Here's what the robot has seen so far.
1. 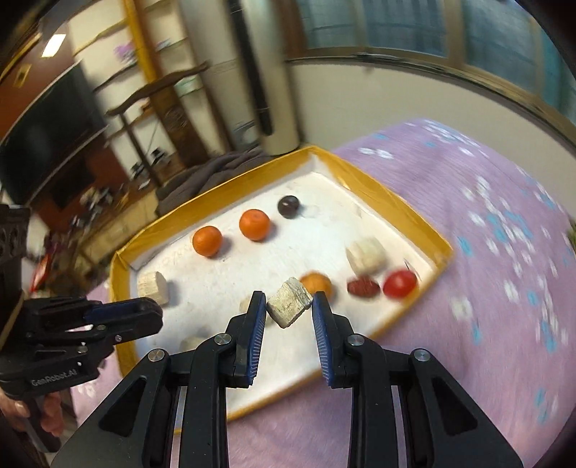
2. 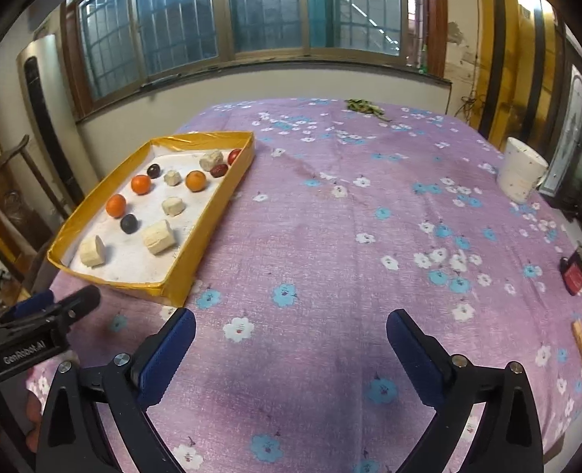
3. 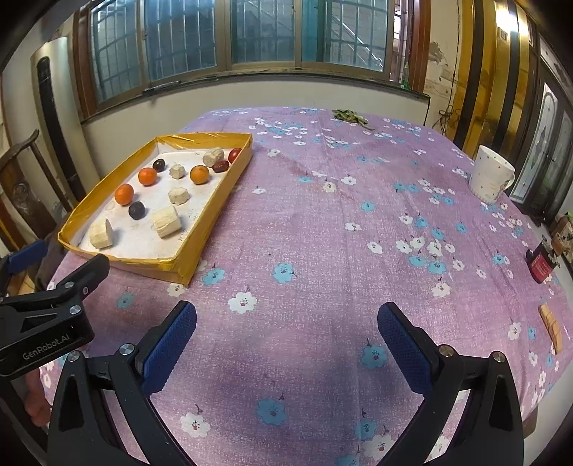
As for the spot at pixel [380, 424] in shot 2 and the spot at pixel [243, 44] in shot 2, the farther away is the spot at pixel [243, 44] in shot 2.
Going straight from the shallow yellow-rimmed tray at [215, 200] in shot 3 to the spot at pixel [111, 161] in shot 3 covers 1935 millimeters.
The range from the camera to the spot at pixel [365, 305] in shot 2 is 188 millimeters.
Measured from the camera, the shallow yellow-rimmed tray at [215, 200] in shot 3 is 243 millimeters away.
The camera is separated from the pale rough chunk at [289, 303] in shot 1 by 113 millimeters.
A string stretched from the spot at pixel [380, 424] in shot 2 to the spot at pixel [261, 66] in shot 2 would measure 1465 millimeters.
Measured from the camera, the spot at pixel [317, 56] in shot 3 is 1048 millimeters away.
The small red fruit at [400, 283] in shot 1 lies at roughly 163 millimeters from the camera.
